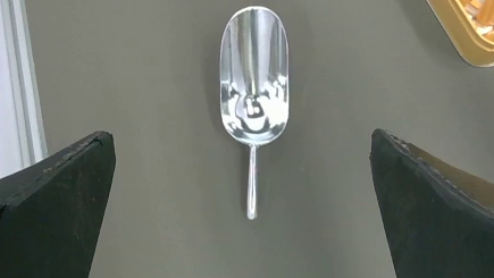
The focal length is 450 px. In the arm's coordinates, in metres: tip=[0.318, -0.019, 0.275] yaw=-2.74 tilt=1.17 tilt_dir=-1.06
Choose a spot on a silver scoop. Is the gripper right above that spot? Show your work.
Silver scoop: pixel (252, 58)
Going straight down, the gripper lands at: (318, 186)
Error right in the picture ≈ -0.044 m
Error up in the picture ≈ 0.103 m
Picture right, in the arm's axes = (cos(yaw), sin(yaw)) = (cos(-2.74), sin(-2.74)) = (-0.920, -0.391)
Picture up, in the arm's axes = (-sin(yaw), cos(yaw)) = (0.391, -0.920)
Move = error right × picture right + error up × picture up = -0.044 × (-0.920, -0.391) + 0.103 × (0.391, -0.920) = (0.081, -0.078) m
Target = tip + move = (0.318, -0.019) + (0.081, -0.078) = (0.399, -0.097) m
Distance to move = √(0.081² + (-0.078)²) = 0.112 m
Lined up (within 0.02 m)? 0.112 ≥ 0.02, so no
